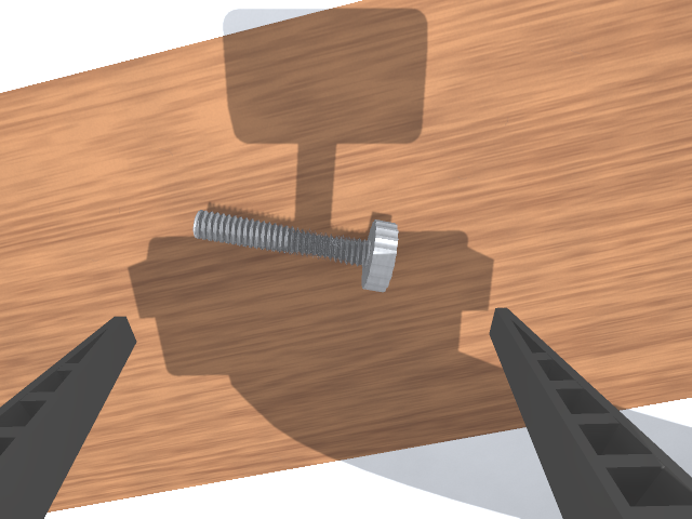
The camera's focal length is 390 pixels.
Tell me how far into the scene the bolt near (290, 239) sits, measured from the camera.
0.154 meters.
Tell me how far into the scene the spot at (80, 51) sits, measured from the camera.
0.148 meters.
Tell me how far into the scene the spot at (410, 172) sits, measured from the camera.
0.164 meters.
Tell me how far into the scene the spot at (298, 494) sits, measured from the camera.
0.224 meters.
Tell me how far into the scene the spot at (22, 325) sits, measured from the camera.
0.186 meters.
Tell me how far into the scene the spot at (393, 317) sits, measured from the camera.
0.186 meters.
